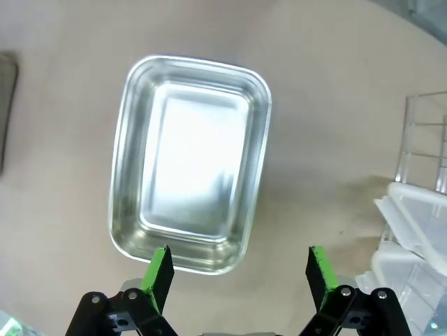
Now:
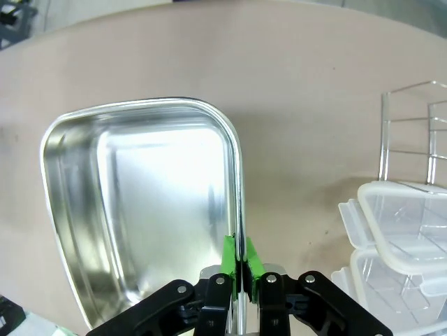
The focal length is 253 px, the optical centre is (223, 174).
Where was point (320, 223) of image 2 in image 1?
[335, 223]
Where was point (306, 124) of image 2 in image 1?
[335, 111]
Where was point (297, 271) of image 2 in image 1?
hidden
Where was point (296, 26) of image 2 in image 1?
[334, 8]
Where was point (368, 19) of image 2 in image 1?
[400, 21]
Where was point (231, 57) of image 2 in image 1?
[262, 24]
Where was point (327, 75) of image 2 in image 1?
[360, 64]
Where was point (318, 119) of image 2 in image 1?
[347, 108]
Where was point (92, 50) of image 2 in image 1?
out of view
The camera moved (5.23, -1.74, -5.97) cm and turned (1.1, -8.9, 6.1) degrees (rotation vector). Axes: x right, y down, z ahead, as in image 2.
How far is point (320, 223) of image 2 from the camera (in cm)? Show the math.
In image 1: (335, 223)
Lens distortion: too large to triangulate
Depth by eye ≈ 30.7 cm
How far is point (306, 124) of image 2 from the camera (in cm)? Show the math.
In image 1: (335, 111)
Lens distortion: too large to triangulate
Depth by eye ≈ 29.3 cm
